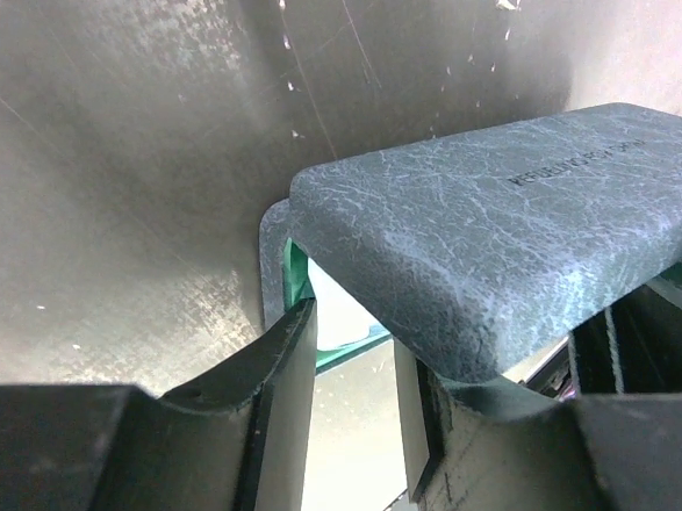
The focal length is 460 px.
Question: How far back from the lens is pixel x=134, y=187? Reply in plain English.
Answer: The camera depth at pixel x=134, y=187 is 4.4 inches.

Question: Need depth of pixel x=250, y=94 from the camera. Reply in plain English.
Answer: From the viewpoint of this photo, pixel x=250, y=94 is 4.5 inches away.

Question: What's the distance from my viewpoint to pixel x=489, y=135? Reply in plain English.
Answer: The range from the camera to pixel x=489, y=135 is 5.6 inches.

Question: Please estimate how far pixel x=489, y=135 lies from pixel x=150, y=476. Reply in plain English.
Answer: distance from pixel x=489, y=135 to pixel x=150, y=476 is roughly 5.3 inches

